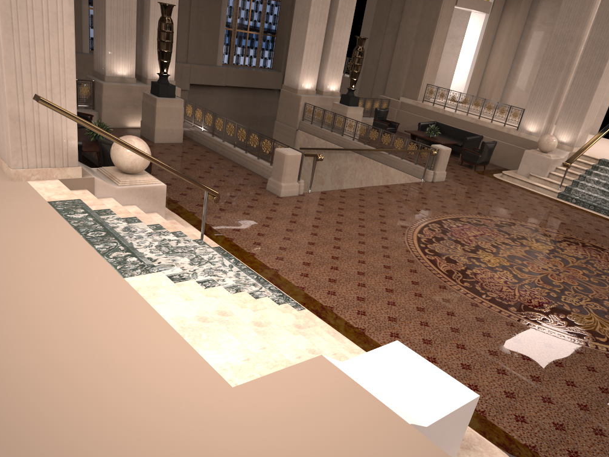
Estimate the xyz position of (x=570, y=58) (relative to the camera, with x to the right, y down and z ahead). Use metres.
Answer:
(7.28, -4.60, 15.16)

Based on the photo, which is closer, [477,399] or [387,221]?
[477,399]

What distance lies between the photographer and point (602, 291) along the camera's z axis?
8419 millimetres

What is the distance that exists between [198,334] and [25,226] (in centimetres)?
225

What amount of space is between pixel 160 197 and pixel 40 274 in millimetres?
3084

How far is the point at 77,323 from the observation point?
357 cm

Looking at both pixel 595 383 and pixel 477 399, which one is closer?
pixel 477 399

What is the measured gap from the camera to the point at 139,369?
10.6 feet

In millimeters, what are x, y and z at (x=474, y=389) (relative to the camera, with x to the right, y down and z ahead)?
(1739, 1639, 5298)

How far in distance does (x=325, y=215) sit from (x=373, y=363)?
18.7 feet

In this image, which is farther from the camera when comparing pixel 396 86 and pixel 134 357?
pixel 396 86

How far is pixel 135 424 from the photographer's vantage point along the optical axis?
2786 millimetres

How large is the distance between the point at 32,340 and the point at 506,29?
22.0m

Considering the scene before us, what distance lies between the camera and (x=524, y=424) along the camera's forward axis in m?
4.90

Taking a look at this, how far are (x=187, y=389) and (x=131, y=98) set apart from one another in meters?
11.0

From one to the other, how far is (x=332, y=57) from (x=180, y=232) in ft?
38.2

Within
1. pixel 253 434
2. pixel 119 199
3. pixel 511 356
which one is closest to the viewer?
pixel 253 434

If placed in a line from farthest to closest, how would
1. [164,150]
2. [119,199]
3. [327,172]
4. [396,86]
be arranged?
[396,86], [327,172], [164,150], [119,199]

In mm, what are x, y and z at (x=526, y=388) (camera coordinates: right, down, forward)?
(2351, 1686, 5470)

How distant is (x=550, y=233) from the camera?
35.9 feet

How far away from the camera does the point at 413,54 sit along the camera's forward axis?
19000 mm

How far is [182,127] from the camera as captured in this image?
12452 millimetres

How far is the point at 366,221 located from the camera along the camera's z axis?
9.61m
